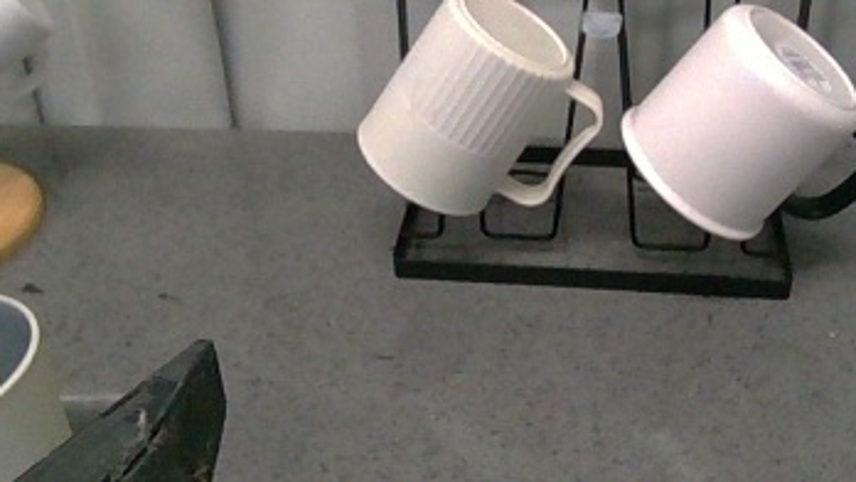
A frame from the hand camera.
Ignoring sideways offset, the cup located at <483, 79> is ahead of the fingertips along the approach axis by 36 cm.
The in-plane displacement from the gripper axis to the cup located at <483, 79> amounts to 3 cm to the left and 15 cm down.
